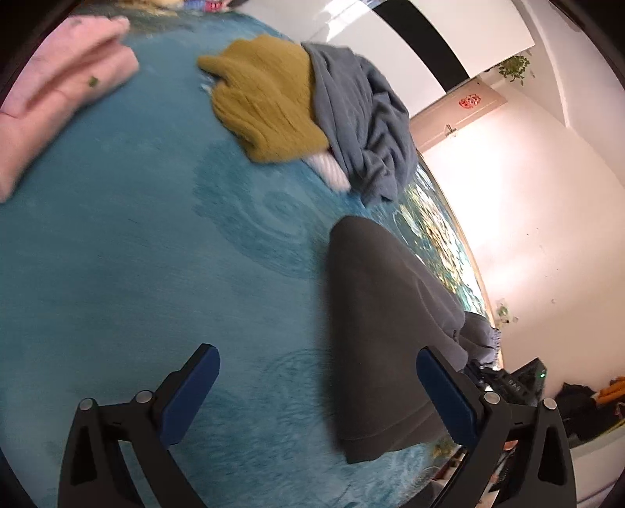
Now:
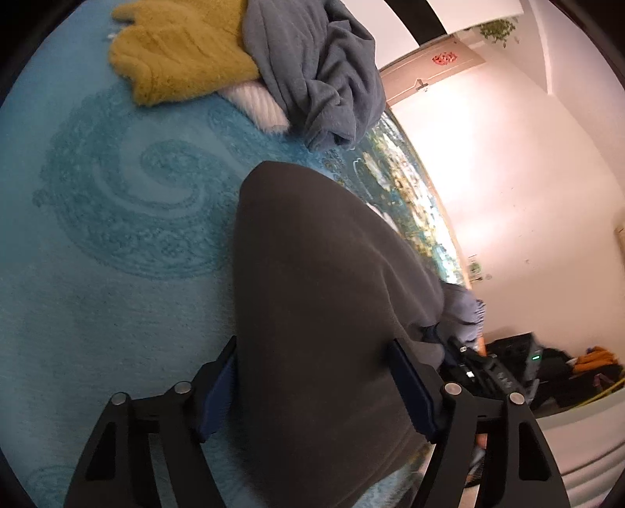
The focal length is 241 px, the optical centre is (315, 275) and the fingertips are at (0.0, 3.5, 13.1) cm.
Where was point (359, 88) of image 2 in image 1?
[399, 157]
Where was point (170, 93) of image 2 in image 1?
[276, 157]
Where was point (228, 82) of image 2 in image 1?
[310, 151]
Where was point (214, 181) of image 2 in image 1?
[309, 224]
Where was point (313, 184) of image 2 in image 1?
[375, 232]
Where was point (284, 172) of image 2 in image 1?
[358, 224]
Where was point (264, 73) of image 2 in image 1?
[333, 145]
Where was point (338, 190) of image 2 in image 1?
[390, 236]
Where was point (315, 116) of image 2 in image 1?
[370, 182]
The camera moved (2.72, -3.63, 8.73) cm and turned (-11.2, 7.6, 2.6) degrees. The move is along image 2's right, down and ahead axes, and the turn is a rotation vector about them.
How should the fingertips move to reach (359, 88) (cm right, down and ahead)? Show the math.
Match in image 1: (399, 157)
Lens distortion: too large to triangulate
Depth ≈ 20.9 cm
Right of the camera ≈ 5.0 cm
Down from the camera ≈ -21.3 cm
From the fingertips = (right, down, depth) - fingertips = (5.0, -21.3, 20.9) - (0.0, 3.5, 13.1) = (5.0, -24.8, 7.8) cm
Would the fingertips close on that exact spot? no
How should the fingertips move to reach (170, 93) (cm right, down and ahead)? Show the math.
Match in image 1: (276, 157)
Lens distortion: too large to triangulate
Depth ≈ 11.2 cm
Right of the camera ≈ -10.5 cm
Down from the camera ≈ -13.2 cm
From the fingertips = (right, down, depth) - fingertips = (-10.5, -13.2, 11.2) - (0.0, 3.5, 13.1) = (-10.5, -16.7, -1.9) cm
Would the fingertips close on that exact spot? no
